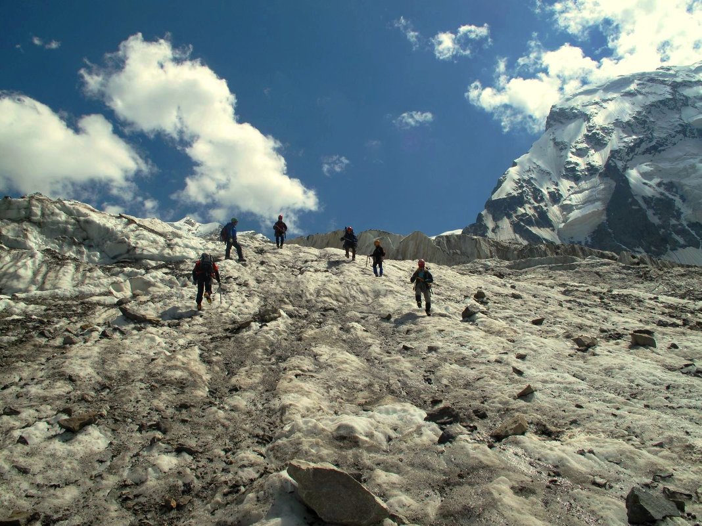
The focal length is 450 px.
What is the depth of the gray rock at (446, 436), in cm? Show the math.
Opposite edges: (439, 435), (457, 435)
Real span ≈ 29.5 cm
Span in pixels = 457 - 439 = 18 px
Depth = focal length * real span / span in pixels = 450 * 29.5 / 18 = 737.5 cm
